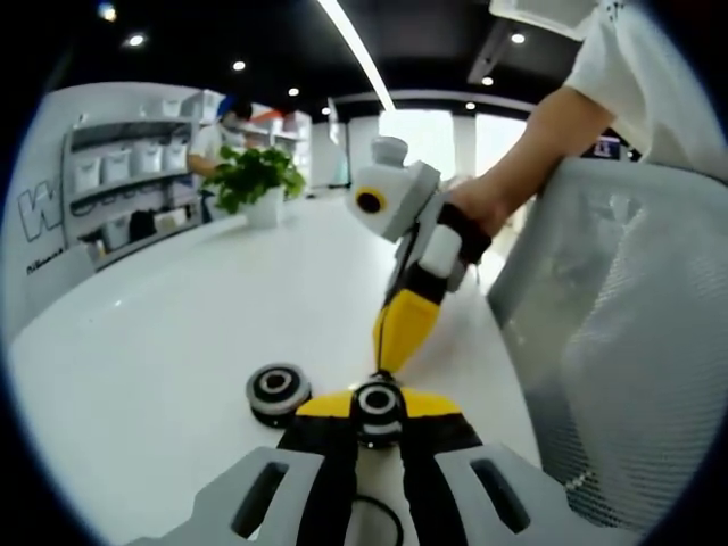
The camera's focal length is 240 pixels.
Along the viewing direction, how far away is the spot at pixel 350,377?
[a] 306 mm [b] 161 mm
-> b
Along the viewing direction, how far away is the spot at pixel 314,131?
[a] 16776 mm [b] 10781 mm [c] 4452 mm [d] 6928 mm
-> c
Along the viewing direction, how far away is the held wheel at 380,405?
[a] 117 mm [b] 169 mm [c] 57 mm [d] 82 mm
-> a
